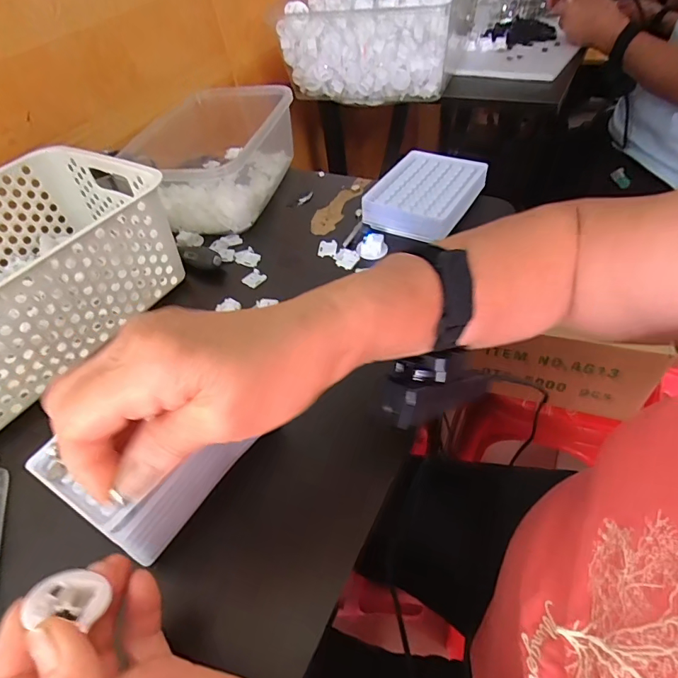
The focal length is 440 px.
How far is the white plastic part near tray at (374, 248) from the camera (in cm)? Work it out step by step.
Edges: (356, 247), (388, 247)
True span ≈ 3.3 cm
Span in pixels = 388 - 356 = 32 px
Depth = focal length · true span / span in pixels = 440 · 3.3 / 32 = 45.4 cm
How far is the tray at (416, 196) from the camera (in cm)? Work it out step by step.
Edges: (362, 221), (487, 166)
True span ≈ 15.8 cm
Span in pixels = √((487 - 362)² + (221 - 166)²) = 137 px
Depth = focal length · true span / span in pixels = 440 · 15.8 / 137 = 50.7 cm
